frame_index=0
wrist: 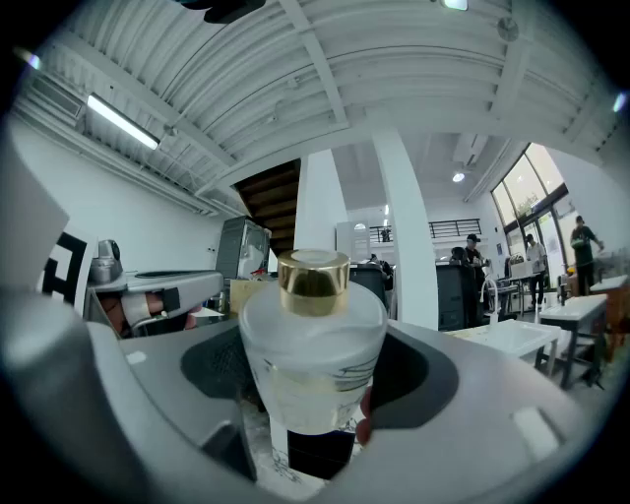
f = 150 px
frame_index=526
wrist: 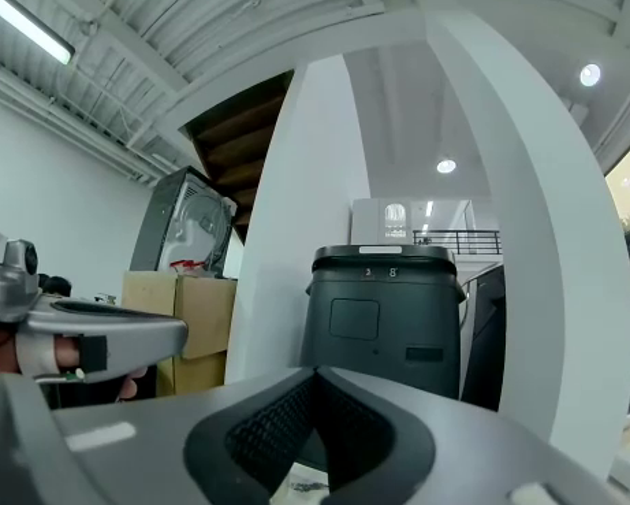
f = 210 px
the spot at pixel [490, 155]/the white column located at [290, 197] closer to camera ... the spot at pixel [490, 155]
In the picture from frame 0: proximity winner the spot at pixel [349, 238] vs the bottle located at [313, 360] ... the bottle located at [313, 360]
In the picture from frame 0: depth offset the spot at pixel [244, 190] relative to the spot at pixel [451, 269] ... 1.3 m
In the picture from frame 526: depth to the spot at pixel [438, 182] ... 5.3 m
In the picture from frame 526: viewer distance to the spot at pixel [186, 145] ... 2.0 m
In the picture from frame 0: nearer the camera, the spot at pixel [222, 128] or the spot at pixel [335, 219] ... the spot at pixel [222, 128]
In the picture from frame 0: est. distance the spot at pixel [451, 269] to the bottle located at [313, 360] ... 1.5 m
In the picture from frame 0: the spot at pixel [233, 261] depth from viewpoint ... 1.7 m
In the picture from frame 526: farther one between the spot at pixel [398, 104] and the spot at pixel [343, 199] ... the spot at pixel [398, 104]
